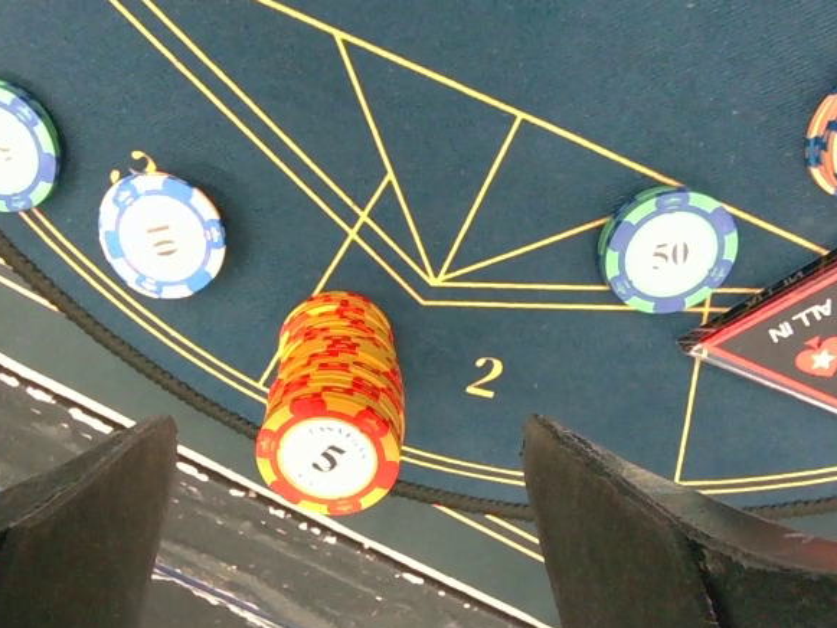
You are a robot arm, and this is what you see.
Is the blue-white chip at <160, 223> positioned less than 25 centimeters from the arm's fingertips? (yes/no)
Yes.
